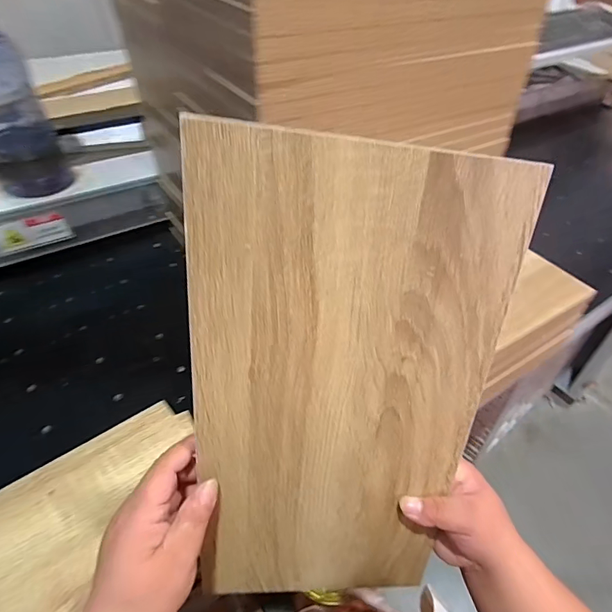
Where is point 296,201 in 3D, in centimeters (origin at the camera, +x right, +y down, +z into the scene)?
(-0.4, -5.4, 23.7)

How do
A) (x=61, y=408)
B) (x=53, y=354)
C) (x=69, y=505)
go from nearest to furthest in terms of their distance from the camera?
(x=69, y=505) → (x=61, y=408) → (x=53, y=354)

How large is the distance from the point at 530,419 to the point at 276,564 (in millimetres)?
1488

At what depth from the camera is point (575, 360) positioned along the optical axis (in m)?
1.461

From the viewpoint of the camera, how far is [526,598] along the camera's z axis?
295mm

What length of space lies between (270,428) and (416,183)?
0.183 meters

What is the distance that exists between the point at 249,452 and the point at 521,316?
1.188 feet

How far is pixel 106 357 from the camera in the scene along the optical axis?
0.611 meters

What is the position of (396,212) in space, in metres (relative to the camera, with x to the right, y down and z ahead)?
(0.051, -0.051, 0.241)

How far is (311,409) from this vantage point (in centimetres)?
28.7

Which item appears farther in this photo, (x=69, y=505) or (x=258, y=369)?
(x=69, y=505)

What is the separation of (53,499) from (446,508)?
0.384m

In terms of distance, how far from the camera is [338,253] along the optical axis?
249 mm

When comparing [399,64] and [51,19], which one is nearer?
[399,64]

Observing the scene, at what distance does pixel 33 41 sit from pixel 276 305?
7.633 feet

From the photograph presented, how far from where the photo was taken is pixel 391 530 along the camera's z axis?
13.13 inches

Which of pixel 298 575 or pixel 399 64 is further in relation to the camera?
pixel 399 64

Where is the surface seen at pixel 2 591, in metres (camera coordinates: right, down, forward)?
(-0.263, 0.251, 0.369)

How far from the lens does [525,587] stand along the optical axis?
29.7 cm

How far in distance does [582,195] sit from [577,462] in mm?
1129

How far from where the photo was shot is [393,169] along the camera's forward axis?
23.2 centimetres

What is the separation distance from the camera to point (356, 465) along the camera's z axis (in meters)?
0.307

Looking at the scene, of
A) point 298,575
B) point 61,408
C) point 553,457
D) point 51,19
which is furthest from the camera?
point 51,19
